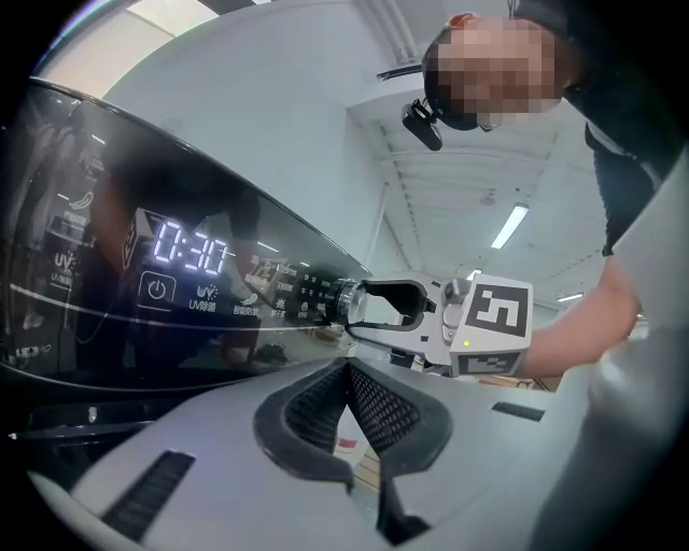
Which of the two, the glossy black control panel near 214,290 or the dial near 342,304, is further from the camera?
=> The dial is farther.
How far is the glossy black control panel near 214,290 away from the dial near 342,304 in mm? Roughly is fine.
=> It's about 133 millimetres.
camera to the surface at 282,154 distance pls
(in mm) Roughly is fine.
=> 806 millimetres, roughly.
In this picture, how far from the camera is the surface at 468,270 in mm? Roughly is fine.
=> The depth is 4364 millimetres.
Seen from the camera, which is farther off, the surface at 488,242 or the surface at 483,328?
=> the surface at 488,242
